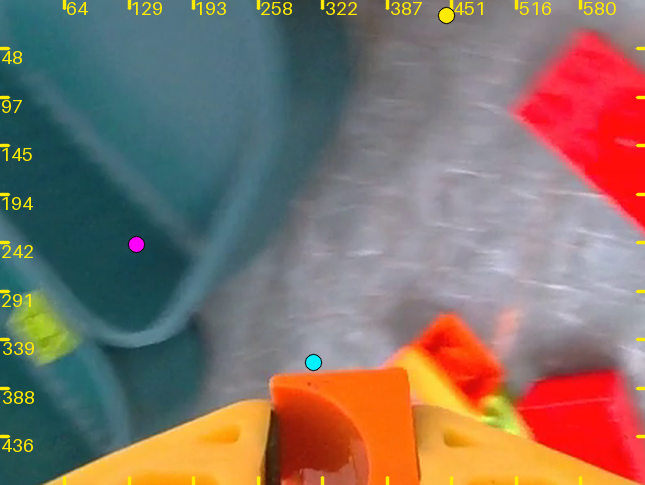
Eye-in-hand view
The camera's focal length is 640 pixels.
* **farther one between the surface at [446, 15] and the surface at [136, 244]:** the surface at [136, 244]
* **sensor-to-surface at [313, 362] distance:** 289 mm
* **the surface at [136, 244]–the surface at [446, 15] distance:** 172 mm
